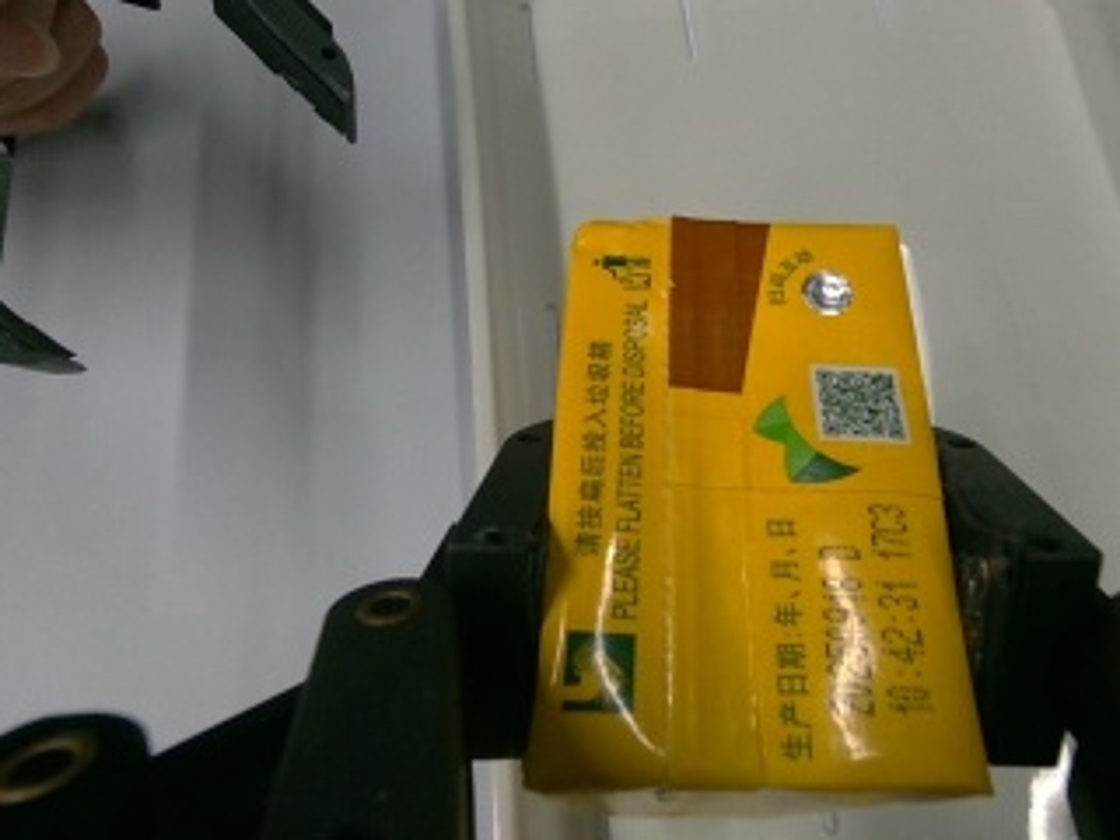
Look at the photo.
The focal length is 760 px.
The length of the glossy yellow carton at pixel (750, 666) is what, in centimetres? 6 centimetres
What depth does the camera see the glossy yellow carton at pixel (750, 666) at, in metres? 0.07 metres
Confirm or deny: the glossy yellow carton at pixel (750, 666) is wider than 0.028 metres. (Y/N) Y
